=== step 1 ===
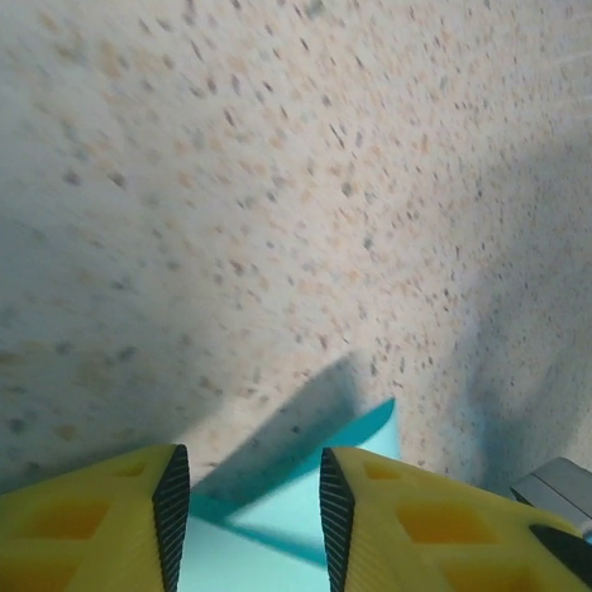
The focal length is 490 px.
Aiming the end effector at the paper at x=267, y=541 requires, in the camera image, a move down.
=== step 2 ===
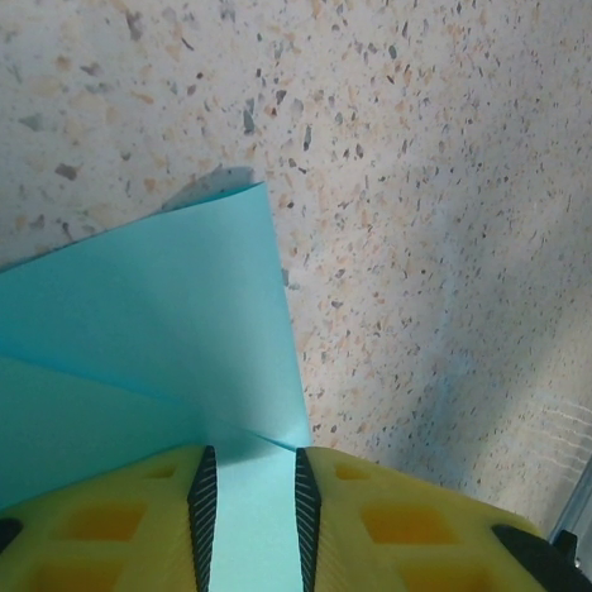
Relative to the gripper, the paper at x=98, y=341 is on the left.
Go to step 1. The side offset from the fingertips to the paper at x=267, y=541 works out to 0.003 m to the right.
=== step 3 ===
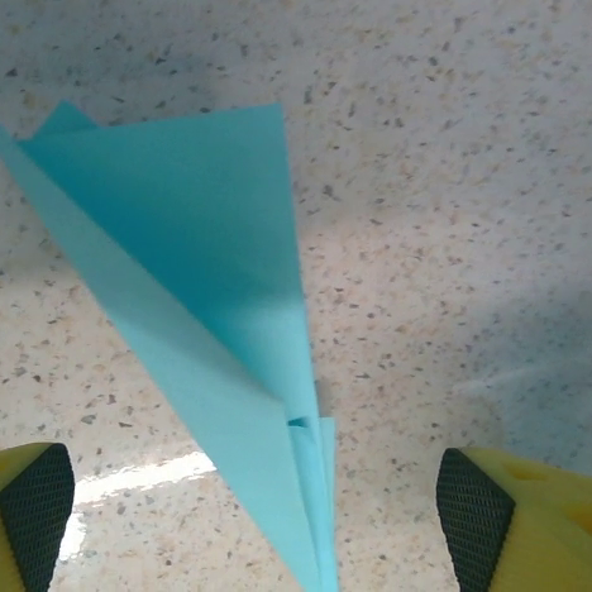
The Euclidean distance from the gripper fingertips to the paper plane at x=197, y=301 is 0.077 m.
